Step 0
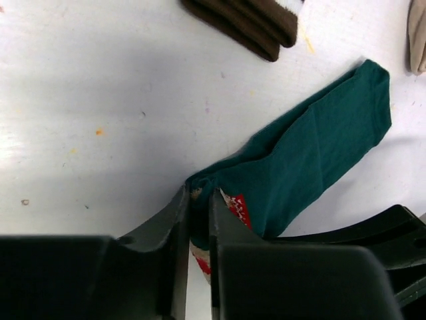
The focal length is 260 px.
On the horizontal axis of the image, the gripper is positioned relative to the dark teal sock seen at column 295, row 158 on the left.
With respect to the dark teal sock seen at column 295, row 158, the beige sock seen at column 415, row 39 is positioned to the right in the frame.
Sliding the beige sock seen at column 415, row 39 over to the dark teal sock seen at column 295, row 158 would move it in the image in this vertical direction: down.
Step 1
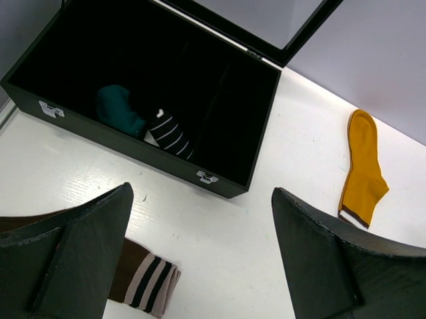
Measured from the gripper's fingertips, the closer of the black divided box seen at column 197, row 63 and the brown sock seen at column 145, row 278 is the brown sock.
